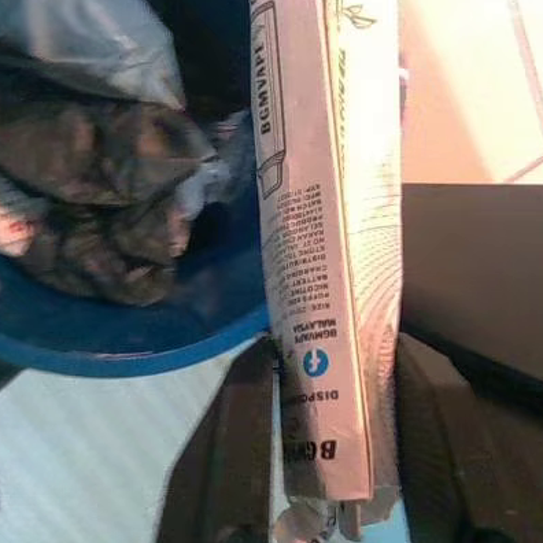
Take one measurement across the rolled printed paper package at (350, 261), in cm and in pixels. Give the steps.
Actual span ≈ 2.4 cm
Opposite edges: (263, 264), (402, 260)
Apparent span = √((402 - 263)² + (264 - 260)²) = 139 px
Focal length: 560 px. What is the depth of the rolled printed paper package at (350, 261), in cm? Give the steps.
Distance from the camera = focal length · actual span / apparent span = 560 · 2.4 / 139 = 9.7 cm
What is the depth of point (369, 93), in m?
0.096
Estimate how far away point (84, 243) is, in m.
0.392
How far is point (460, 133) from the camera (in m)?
0.758
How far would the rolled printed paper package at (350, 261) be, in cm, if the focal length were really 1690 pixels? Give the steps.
Distance from the camera = focal length · actual span / apparent span = 1690 · 2.4 / 139 = 29.2 cm
